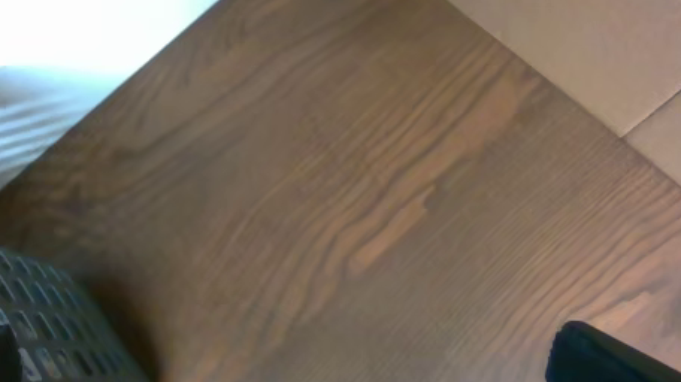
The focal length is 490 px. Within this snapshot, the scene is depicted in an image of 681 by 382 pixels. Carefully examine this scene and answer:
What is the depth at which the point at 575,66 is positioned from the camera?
45.6 centimetres

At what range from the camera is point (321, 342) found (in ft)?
1.525

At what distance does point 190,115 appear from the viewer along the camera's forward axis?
1.765ft

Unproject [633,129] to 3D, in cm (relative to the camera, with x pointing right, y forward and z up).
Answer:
(25.9, 45.8, 5.5)

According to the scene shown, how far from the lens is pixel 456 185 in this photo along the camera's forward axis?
1.599ft

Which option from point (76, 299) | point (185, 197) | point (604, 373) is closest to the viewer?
point (604, 373)

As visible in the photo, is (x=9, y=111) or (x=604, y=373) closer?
(x=604, y=373)

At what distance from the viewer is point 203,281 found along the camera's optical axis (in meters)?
0.490

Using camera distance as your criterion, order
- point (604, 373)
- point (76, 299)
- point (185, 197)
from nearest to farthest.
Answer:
point (604, 373)
point (76, 299)
point (185, 197)

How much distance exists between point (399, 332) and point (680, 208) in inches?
10.70

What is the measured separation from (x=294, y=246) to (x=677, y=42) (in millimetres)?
346

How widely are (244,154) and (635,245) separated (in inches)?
14.99

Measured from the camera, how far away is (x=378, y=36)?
0.534m

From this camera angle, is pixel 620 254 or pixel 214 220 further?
pixel 214 220

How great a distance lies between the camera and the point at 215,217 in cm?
50.5

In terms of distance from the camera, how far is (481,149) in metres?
0.493

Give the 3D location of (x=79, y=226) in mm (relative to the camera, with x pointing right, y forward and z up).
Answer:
(-295, 520, -40)

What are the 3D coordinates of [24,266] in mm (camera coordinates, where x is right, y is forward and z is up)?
(-281, 402, -67)

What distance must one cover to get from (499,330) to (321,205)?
0.201 m

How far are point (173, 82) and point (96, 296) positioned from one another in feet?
0.841

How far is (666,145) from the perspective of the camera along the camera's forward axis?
441mm

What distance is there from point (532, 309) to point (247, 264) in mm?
271
